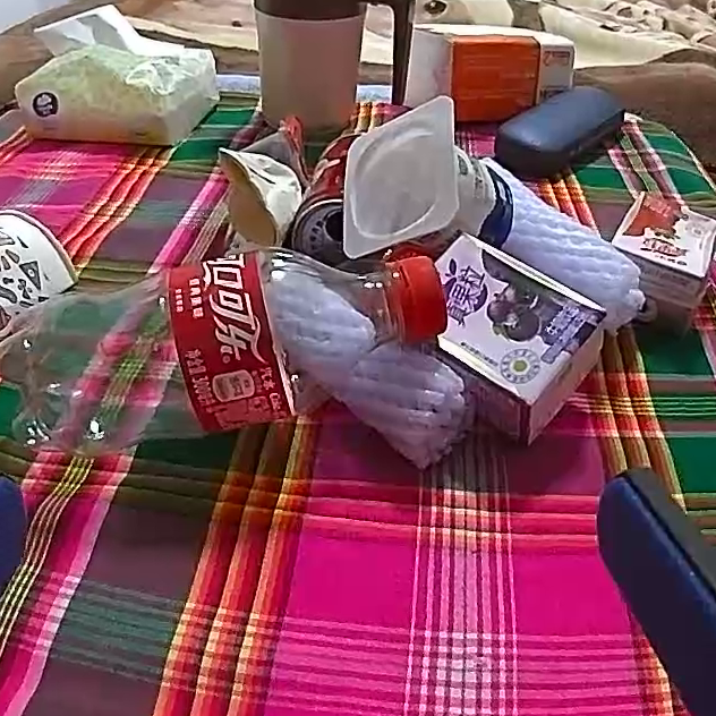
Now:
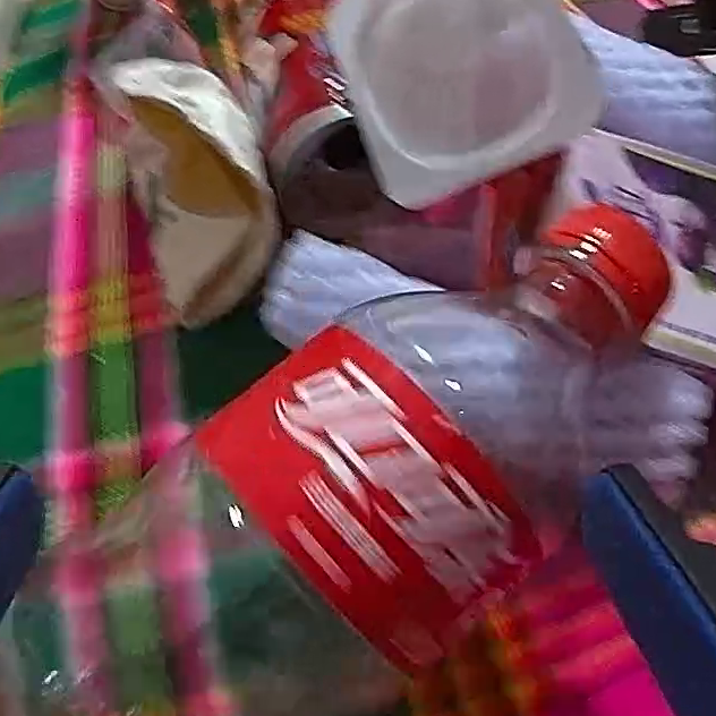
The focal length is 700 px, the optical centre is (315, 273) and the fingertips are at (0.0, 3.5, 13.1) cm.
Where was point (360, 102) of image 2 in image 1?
[346, 195]
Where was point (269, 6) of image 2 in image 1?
[344, 142]
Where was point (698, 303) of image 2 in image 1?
[489, 338]
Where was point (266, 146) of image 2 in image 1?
[298, 213]
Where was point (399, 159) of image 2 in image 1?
[353, 228]
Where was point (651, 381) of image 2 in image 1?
[426, 364]
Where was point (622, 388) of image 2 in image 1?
[405, 362]
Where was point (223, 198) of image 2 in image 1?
[265, 235]
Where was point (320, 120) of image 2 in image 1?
[329, 204]
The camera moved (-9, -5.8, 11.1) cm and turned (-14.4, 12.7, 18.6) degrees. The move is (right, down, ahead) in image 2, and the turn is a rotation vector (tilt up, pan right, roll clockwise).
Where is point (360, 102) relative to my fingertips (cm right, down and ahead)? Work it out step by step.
Same point in image 1: (346, 195)
Lens distortion: small
Corrected for the turn = (346, 195) rotated by (14.4, -12.7, -18.6) degrees = (129, 27)
Shift in x = 129 − 360 = -231 px
Pixels from centre = 129 − 315 = -186 px
Depth = (focal length × move right − pixels from centre × move ahead) / shift = (700 × (-9) − (-186) × 11.1) / (-231) = (-6300 − (-2064.6)) / (-231) = -4235.4 / (-231) = 18.3 cm
Right of the camera = (x − centre x) × depth / focal length = (360 − 315) × 18.3 / 700 = 1.2 cm
Down from the camera = (y − centre y) × depth / focal length = (102 − 273) × 18.3 / 700 = -4.5 cm
Offset = (right, down, depth) − fingertips = (1.2, -4.5, 18.3) − (0.0, 3.5, 13.1) = (1.2, -8.0, 5.2) cm
Between the fingers? no
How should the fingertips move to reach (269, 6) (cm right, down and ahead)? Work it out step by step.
Same point in image 1: (344, 142)
Lens distortion: significant, but it mostly cancels in the depth
Corrected for the turn = (344, 142) rotated by (14.4, -12.7, -18.6) degrees = (106, -32)
Shift in x = 106 − 269 = -163 px
Pixels from centre = 106 − 315 = -209 px
Depth = (focal length × move right − pixels from centre × move ahead) / shift = (700 × (-9) − (-209) × 11.1) / (-163) = (-6300 − (-2319.9)) / (-163) = -3980.1 / (-163) = 24.4 cm
Right of the camera ≈ -1.7 cm
Down from the camera ≈ -9.9 cm
Offset = (right, down, depth) − fingertips = (-1.7, -9.9, 24.4) − (0.0, 3.5, 13.1) = (-1.7, -13.4, 11.3) cm
Between the fingers? no
